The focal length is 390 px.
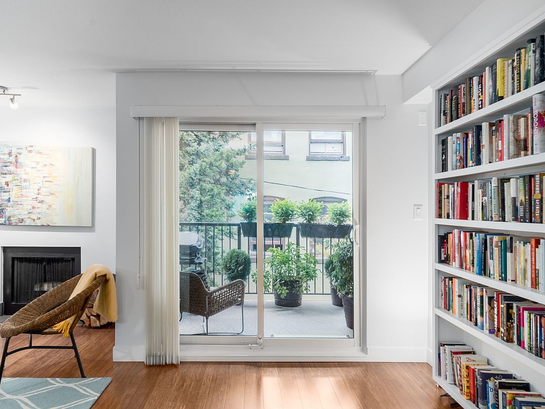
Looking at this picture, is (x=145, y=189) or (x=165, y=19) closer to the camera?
(x=165, y=19)

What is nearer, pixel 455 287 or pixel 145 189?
pixel 455 287

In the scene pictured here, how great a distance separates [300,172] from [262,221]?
0.57 m

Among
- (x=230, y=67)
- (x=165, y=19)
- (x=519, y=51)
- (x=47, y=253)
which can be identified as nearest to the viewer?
(x=519, y=51)

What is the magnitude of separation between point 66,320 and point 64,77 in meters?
2.16

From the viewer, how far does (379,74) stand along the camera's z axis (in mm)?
3531

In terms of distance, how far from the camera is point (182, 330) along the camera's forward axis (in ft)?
11.7

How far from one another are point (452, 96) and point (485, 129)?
478 mm

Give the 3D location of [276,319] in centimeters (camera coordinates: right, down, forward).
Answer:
(3, 107, 362)

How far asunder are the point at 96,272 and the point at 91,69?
5.75 feet

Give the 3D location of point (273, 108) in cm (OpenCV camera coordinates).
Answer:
(0, -85, 344)

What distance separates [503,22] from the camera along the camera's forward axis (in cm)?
213

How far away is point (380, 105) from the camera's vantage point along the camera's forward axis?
3490 mm

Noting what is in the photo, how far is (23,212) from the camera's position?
456cm

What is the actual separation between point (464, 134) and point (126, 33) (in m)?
2.38

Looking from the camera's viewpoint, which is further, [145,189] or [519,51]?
[145,189]

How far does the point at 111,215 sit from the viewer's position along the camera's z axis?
15.0 feet

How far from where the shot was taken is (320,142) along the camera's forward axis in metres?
3.62

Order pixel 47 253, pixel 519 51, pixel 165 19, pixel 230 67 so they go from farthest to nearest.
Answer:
pixel 47 253 > pixel 230 67 > pixel 165 19 > pixel 519 51

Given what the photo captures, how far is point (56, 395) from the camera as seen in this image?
8.99 ft

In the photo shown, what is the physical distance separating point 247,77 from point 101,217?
2500 millimetres

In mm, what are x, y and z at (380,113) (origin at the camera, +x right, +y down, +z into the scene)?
(951, -803, 3450)

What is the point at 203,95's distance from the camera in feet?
11.3
